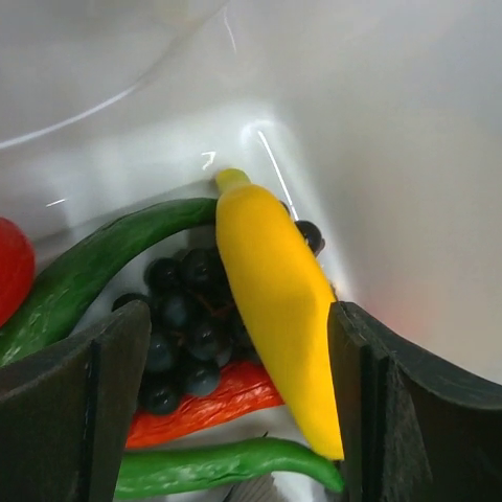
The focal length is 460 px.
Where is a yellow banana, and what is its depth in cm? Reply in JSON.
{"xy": [284, 298], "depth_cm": 17.5}
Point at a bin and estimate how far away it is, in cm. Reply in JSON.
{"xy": [419, 114], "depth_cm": 16.2}
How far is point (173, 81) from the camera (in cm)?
18.8
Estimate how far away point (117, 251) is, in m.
0.19
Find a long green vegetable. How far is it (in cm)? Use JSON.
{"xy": [71, 281], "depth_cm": 18.0}
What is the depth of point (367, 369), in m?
0.10
